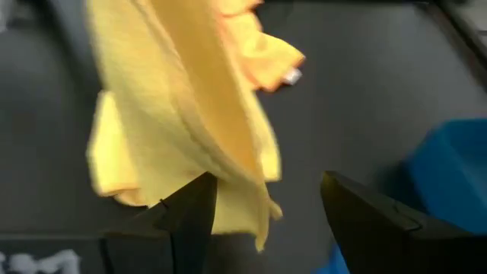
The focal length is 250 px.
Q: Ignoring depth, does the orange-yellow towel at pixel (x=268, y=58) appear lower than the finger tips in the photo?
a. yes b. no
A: b
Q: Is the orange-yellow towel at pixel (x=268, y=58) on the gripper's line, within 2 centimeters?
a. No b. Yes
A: a
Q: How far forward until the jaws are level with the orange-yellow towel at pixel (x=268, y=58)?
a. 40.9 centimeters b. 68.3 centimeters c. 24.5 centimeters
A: c
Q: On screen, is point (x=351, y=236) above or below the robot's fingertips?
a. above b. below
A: b
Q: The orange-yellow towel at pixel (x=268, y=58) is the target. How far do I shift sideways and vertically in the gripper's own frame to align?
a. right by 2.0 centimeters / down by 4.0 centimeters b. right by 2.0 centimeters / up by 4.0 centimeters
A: b
